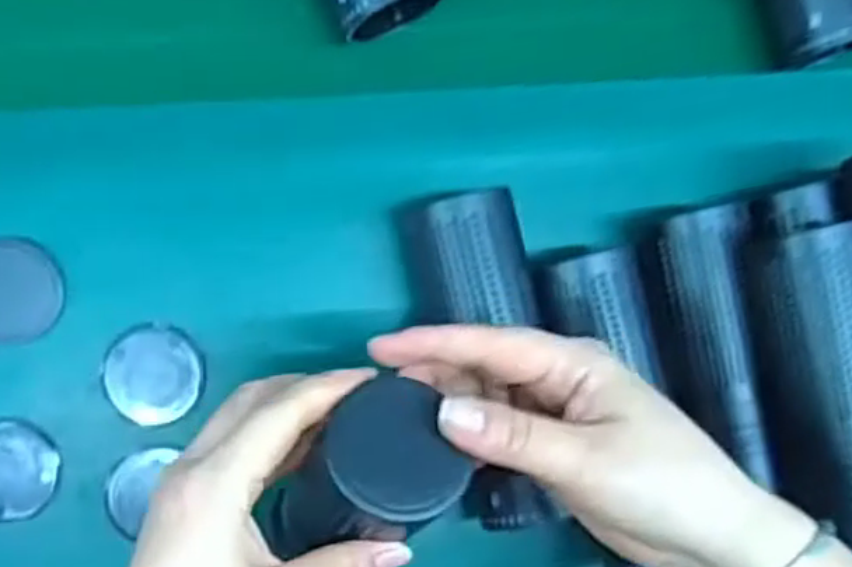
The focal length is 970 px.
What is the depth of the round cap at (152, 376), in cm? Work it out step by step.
Edges: (100, 376), (205, 376)
Real size ≈ 5.2 cm
Size in the image = 205 − 100 = 105 px
Depth = focal length × real size / size in the image = 970 × 5.2 / 105 = 48.0 cm
